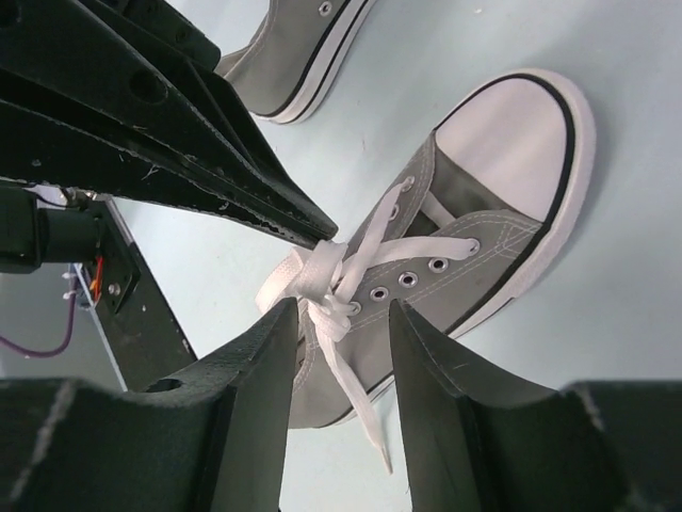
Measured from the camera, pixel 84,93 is 101 mm away.
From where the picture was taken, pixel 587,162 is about 185 mm away.
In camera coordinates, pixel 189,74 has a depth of 146 mm.
